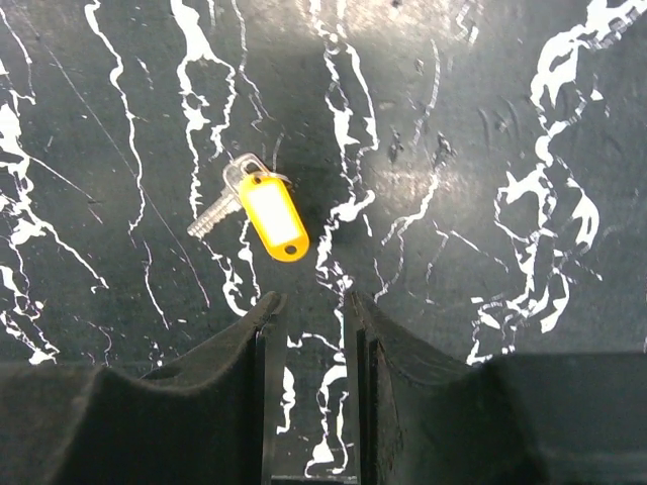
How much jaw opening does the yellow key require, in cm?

around 2.2 cm

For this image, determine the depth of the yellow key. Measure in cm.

around 18.6 cm

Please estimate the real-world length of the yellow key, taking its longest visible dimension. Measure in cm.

around 4.7 cm

